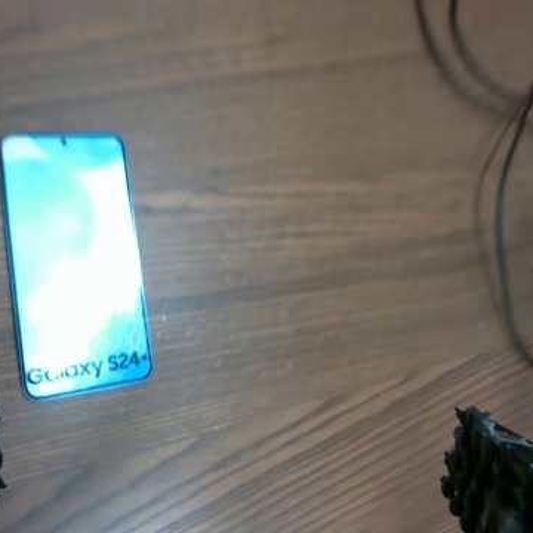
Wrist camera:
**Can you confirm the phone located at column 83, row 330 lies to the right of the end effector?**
nope

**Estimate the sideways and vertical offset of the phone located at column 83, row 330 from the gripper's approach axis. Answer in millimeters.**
Move the gripper 88 millimeters to the left and 88 millimeters down.

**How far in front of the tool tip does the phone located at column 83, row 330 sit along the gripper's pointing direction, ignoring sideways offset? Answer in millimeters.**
I'd say 171 millimeters.

